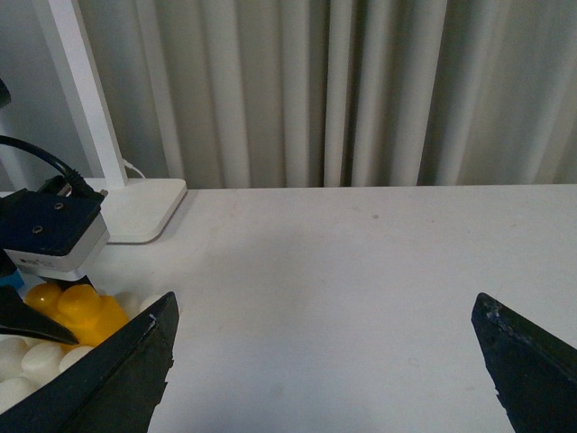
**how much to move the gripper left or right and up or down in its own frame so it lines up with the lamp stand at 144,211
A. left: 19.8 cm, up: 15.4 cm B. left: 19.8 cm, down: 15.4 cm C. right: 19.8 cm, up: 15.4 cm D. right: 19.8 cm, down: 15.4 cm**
B. left: 19.8 cm, down: 15.4 cm

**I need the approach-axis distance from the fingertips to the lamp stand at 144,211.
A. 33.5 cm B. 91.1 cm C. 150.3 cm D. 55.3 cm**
A. 33.5 cm

